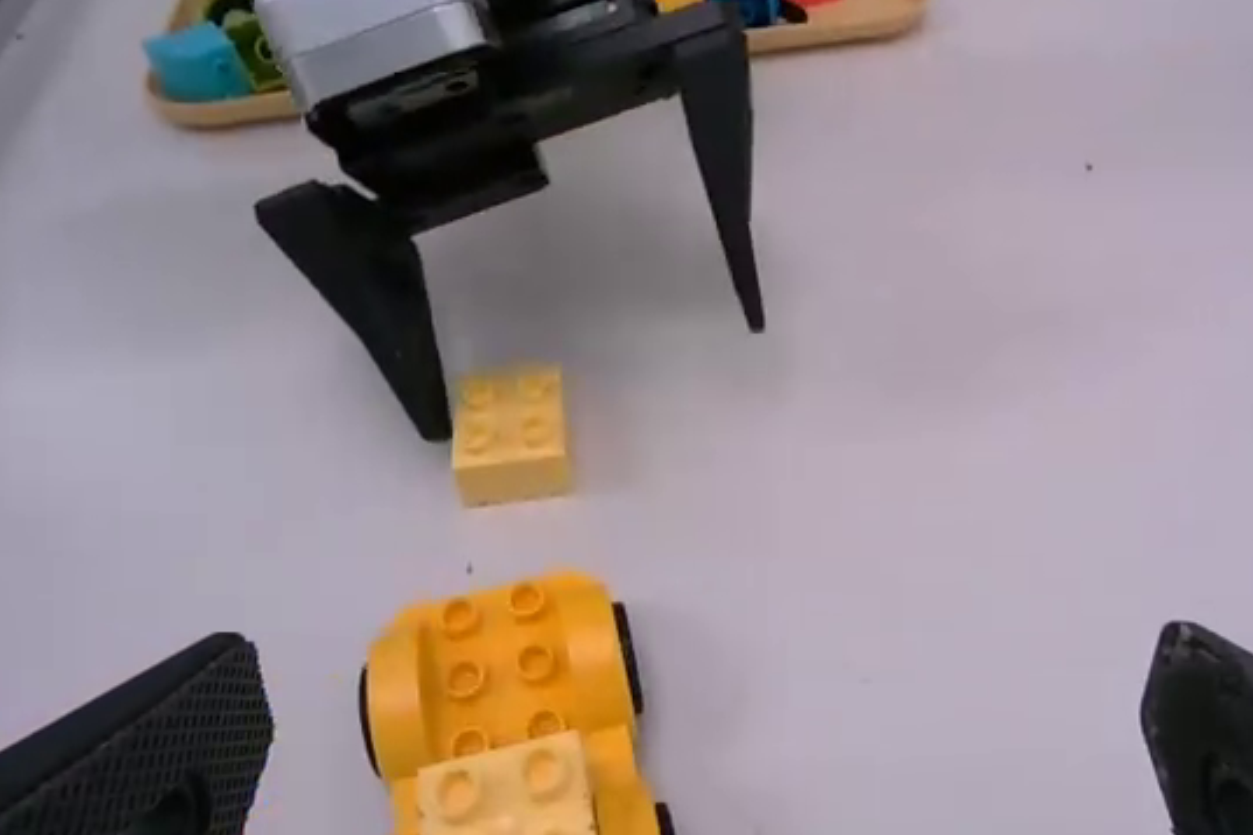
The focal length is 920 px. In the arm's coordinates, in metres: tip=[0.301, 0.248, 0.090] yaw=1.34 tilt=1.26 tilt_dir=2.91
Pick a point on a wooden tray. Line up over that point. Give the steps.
Wooden tray: pixel (883, 5)
Where the gripper would land: below the picture
Offset right in the picture ≈ 0.092 m
Offset up in the picture ≈ 0.411 m
Picture right, in the arm's axes = (cos(yaw), sin(yaw)) = (cos(1.34), sin(1.34)) = (0.229, 0.973)
Picture up, in the arm's axes = (-sin(yaw), cos(yaw)) = (-0.973, 0.229)
Move = offset right × picture right + offset up × picture up = 0.092 × (0.229, 0.973) + 0.411 × (-0.973, 0.229) = (-0.379, 0.184) m
Goal = tip + move = (0.301, 0.248) + (-0.379, 0.184) = (-0.078, 0.432) m
Distance to move = √((-0.379)² + 0.184²) = 0.421 m
Already lined up (within 0.02 m)? 0.421 ≥ 0.02, so no
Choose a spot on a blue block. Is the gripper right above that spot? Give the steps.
Blue block: pixel (197, 66)
Where the gripper would land: below the picture
Offset right in the picture ≈ -0.217 m
Offset up in the picture ≈ 0.319 m
Picture right, in the arm's axes = (cos(yaw), sin(yaw)) = (cos(1.34), sin(1.34)) = (0.229, 0.973)
Picture up, in the arm's axes = (-sin(yaw), cos(yaw)) = (-0.973, 0.229)
Move = offset right × picture right + offset up × picture up = -0.217 × (0.229, 0.973) + 0.319 × (-0.973, 0.229) = (-0.360, -0.138) m
Goal = tip + move = (0.301, 0.248) + (-0.360, -0.138) = (-0.059, 0.110) m
Distance to move = √((-0.360)² + (-0.138)²) = 0.386 m
Lined up (within 0.02 m)? 0.386 ≥ 0.02, so no
